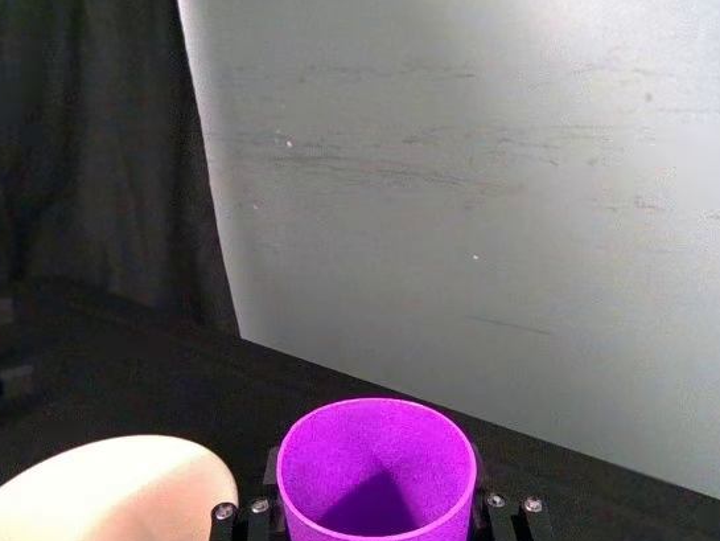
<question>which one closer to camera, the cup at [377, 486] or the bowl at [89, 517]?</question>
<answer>the cup</answer>
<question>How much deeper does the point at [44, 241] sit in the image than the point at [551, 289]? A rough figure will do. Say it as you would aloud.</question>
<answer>fourteen centimetres</answer>
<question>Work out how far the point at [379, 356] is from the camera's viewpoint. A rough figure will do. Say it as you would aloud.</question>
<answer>eighty-seven centimetres</answer>
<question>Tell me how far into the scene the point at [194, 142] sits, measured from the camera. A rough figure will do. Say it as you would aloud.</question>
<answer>eighty-three centimetres</answer>
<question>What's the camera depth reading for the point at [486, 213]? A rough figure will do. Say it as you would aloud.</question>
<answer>seventy centimetres</answer>
